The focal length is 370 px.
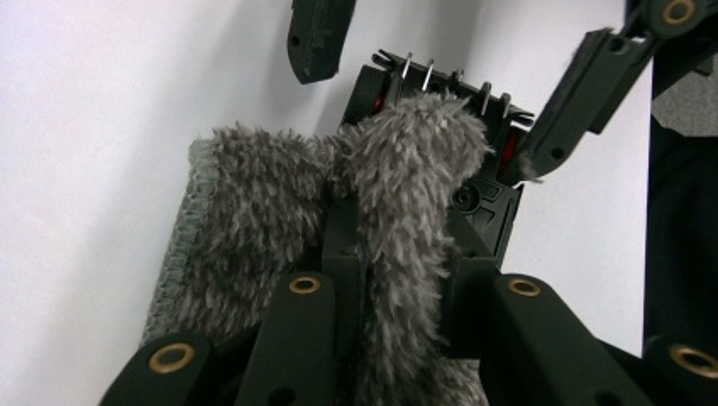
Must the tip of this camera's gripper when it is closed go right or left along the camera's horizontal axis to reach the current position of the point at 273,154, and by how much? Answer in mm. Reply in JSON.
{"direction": "left", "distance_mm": 27}

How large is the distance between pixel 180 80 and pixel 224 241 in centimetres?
10.9

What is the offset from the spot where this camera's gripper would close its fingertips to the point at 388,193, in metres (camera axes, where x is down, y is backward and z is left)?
(-0.009, 0.039, 0.004)

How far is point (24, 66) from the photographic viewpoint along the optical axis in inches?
5.70

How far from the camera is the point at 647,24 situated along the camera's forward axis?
83 mm

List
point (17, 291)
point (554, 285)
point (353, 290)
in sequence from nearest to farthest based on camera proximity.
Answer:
point (353, 290)
point (17, 291)
point (554, 285)

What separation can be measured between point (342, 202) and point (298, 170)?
1.5 cm

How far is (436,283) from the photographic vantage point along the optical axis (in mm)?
73

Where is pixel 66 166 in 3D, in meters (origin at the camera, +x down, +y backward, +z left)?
(-0.014, -0.139, 0.112)

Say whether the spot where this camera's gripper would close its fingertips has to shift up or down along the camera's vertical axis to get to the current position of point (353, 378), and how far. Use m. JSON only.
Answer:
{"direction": "down", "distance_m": 0.027}

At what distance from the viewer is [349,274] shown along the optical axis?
0.231 ft

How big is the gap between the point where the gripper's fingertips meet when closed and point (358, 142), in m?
0.04

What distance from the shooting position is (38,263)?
0.427ft

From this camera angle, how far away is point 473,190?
10.6 centimetres

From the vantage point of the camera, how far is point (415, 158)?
0.08m

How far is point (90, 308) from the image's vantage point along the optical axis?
12.9cm

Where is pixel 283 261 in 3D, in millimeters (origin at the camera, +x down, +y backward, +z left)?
(13, -81, 17)

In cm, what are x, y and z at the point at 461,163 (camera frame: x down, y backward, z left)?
(-0.9, -8.0, -2.2)

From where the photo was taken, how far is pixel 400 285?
0.07 meters

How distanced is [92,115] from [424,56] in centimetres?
14.5

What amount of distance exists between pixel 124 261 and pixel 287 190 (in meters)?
0.10

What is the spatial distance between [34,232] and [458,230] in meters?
0.15

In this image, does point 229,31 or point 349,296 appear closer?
point 349,296

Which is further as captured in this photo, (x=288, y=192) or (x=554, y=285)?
(x=554, y=285)

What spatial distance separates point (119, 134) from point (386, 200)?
12.6cm

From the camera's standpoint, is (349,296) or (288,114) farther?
(288,114)

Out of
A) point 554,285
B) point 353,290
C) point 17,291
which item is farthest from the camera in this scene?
point 554,285
